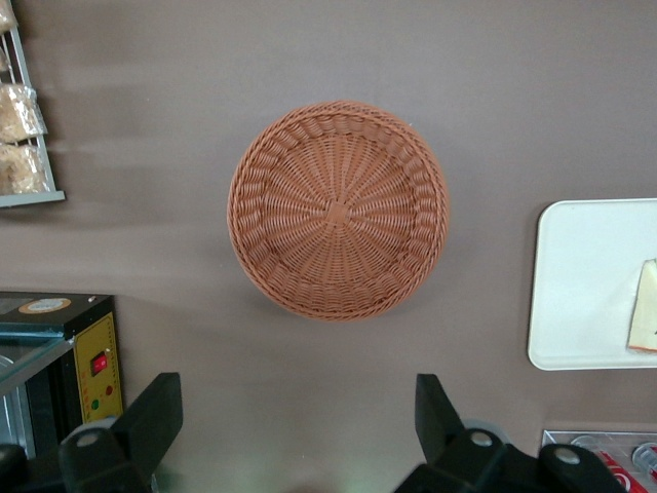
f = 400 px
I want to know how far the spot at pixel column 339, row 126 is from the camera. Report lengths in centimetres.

52.5

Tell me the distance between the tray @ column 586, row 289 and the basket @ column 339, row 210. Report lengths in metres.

0.394

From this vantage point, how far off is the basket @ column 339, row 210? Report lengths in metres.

0.567

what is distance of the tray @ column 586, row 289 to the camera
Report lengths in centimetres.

59.9

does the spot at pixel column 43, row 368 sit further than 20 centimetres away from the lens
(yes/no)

Yes

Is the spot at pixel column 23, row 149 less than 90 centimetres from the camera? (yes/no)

Yes

